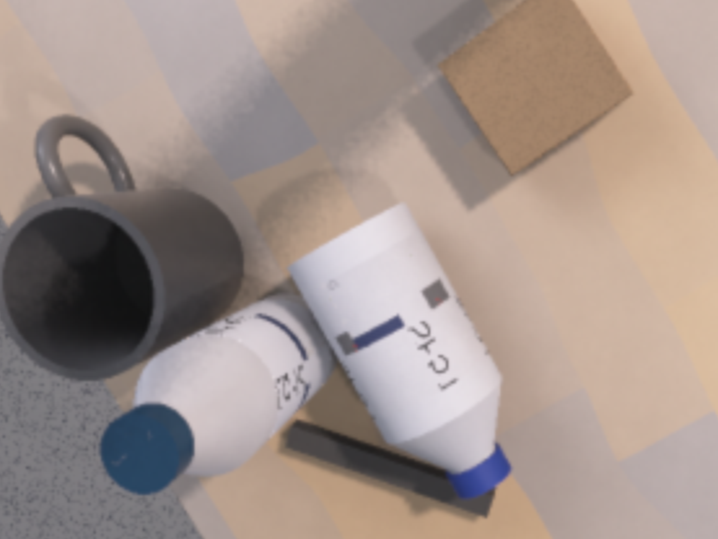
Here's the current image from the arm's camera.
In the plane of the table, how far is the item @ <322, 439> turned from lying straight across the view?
15 deg

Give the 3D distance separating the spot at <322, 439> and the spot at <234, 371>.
12.4 centimetres

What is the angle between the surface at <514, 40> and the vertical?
90 deg

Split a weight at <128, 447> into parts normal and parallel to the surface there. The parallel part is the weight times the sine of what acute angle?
0 deg

